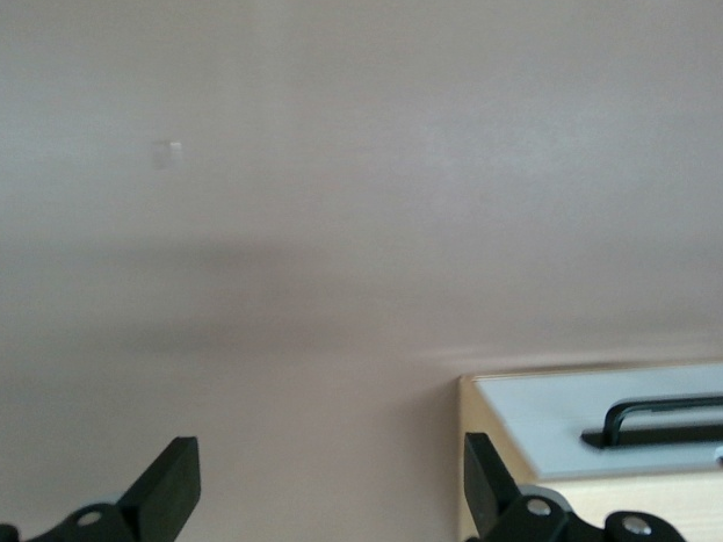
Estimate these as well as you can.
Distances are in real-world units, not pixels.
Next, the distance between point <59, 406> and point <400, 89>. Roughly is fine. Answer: ~51 cm.
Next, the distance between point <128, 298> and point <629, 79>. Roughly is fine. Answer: ~58 cm.
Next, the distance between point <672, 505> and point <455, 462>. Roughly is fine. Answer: ~24 cm.
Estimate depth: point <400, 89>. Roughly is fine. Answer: ~45 cm.
